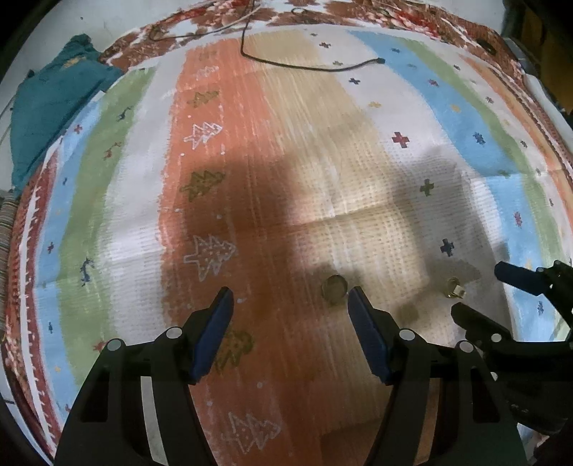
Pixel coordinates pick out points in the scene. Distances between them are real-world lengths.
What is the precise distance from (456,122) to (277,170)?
24.4cm

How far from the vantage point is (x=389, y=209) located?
6.41 inches

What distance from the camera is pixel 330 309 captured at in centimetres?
14.3

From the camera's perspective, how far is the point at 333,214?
0.16 m

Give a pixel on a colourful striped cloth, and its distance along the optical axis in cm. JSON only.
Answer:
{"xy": [287, 151], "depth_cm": 18.4}

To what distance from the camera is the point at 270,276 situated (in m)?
0.15

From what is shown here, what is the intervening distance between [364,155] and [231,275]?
0.15 m

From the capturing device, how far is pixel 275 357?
0.13 meters

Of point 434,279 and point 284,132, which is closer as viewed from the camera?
point 434,279

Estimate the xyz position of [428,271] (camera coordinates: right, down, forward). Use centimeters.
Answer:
(10.8, 2.8, 14.7)

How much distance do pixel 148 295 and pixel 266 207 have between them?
0.12 meters

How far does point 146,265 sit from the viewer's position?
0.15 metres

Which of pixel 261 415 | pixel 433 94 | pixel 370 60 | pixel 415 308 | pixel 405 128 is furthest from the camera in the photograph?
pixel 370 60

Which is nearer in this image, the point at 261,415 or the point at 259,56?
the point at 261,415

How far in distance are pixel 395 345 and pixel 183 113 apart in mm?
283

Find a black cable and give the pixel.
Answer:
[308,68]

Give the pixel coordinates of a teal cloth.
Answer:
(50, 104)

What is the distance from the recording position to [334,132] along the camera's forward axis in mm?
189

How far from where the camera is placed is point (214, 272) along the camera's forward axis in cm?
15.2

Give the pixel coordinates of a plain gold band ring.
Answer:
[335, 288]

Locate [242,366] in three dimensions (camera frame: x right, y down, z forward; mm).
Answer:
(-32, 88, 128)
